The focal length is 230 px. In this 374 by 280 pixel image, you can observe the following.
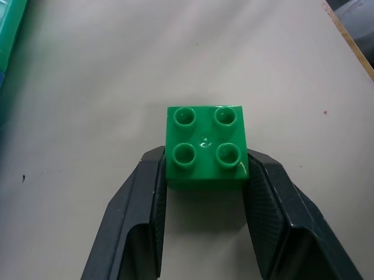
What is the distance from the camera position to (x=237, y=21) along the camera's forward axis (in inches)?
5.91

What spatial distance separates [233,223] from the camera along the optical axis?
92mm

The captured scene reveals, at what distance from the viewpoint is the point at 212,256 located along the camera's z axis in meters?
0.091

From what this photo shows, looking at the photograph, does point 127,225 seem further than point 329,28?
No

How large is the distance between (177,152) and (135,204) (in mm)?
26

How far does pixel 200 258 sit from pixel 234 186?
3.2cm

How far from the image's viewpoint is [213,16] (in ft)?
0.508

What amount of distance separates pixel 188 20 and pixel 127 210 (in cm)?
13.9

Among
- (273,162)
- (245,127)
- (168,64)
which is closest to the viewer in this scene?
(273,162)

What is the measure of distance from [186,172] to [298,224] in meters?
0.039

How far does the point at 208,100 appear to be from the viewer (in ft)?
0.400

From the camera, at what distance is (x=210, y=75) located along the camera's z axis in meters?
0.133

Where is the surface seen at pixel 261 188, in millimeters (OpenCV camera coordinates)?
(24, 16, 74)

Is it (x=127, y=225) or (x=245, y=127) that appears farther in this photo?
(x=245, y=127)

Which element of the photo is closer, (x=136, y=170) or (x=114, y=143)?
(x=136, y=170)

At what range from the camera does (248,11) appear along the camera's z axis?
0.504 feet

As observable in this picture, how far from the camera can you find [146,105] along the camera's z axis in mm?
127

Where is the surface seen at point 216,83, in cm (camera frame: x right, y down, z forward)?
(1.7, -3.2, 12.9)

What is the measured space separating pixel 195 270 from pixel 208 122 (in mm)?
59

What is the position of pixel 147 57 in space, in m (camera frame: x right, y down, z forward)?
(-0.024, -0.052, 0.144)

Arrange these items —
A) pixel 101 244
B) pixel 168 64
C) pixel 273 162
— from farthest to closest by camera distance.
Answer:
1. pixel 168 64
2. pixel 273 162
3. pixel 101 244

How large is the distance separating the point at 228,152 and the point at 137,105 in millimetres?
65

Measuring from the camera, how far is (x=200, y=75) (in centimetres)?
13.4
